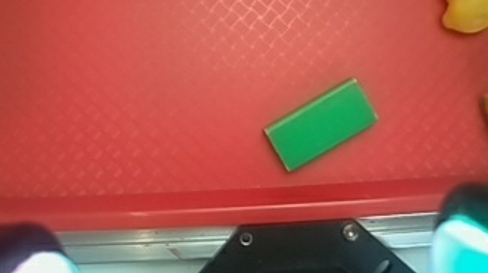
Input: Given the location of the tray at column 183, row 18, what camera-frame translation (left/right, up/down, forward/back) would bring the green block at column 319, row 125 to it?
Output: Left 8.2 cm, up 6.4 cm, forward 1.3 cm
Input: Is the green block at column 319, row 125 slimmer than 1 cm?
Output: Nope
